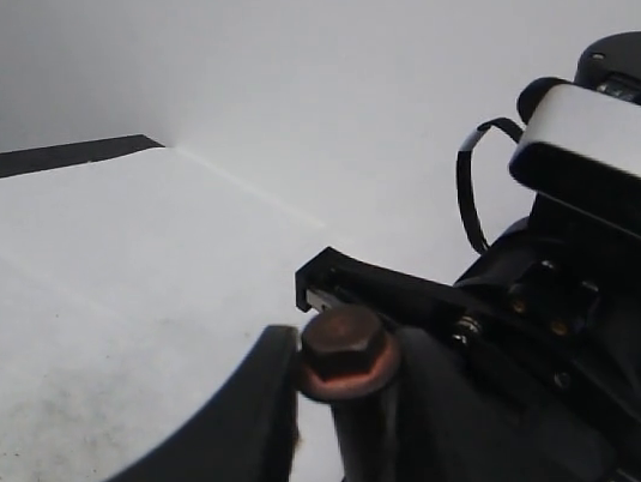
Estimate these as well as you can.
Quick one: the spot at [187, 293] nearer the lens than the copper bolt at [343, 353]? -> No.
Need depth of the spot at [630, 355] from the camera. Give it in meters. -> 0.175 m, roughly.
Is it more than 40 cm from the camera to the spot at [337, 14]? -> Yes.
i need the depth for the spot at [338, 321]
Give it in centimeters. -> The camera is 10.4 cm from the spot at [338, 321].
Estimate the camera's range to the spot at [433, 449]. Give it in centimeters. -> 8.1 cm or so.
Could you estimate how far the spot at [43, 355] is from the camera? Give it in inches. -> It's about 17.7 in away.
